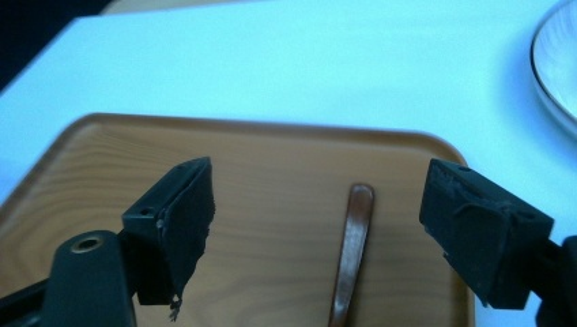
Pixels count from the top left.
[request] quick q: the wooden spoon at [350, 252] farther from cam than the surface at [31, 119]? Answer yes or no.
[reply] No
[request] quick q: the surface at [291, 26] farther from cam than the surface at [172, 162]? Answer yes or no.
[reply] Yes
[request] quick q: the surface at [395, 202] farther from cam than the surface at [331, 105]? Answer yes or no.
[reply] No
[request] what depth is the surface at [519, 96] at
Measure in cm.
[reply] Around 21.6 centimeters.
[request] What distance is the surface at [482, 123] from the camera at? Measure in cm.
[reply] I'd say 21.1 centimeters.
